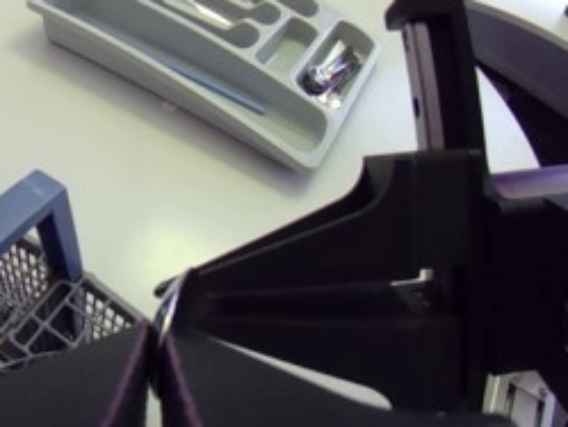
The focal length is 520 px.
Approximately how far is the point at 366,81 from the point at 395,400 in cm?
56.6

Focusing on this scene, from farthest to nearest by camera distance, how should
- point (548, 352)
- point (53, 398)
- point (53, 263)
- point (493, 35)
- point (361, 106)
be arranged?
point (493, 35)
point (361, 106)
point (53, 263)
point (548, 352)
point (53, 398)

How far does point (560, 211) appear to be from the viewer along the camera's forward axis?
11.6cm

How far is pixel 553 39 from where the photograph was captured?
1.051 m

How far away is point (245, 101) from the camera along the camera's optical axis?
21.71 inches

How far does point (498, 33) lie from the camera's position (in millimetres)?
1955

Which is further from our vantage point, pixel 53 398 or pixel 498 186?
pixel 498 186

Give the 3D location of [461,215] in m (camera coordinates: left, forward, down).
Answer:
(-0.048, 0.132, 0.001)

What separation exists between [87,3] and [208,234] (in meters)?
0.330

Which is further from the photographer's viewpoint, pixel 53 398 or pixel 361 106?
pixel 361 106

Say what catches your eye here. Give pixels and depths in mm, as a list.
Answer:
- tray (156, 76): 480 mm

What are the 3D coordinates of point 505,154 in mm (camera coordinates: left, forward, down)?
(-310, 668, -77)

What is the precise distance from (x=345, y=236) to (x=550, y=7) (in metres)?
1.345

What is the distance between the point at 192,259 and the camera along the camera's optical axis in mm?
428

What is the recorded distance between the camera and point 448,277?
142 mm

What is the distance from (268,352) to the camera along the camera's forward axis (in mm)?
141

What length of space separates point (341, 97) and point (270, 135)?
0.485ft

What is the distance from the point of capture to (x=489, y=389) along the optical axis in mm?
412
